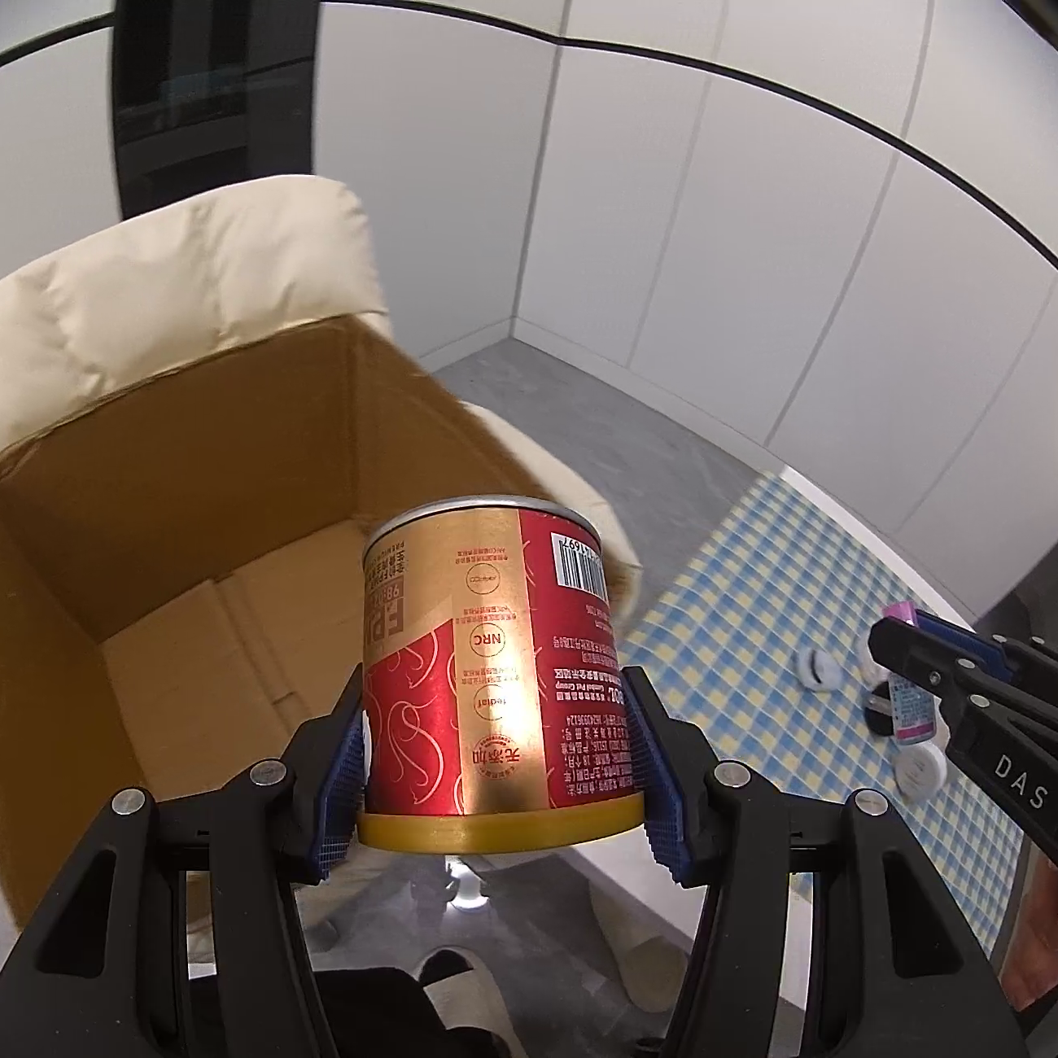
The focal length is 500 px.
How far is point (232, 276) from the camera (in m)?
0.394
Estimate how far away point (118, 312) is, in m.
0.331
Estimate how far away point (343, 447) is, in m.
0.401
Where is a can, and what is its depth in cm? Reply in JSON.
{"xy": [492, 681], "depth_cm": 8.2}
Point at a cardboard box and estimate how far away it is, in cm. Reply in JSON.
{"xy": [163, 592], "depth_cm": 36.4}
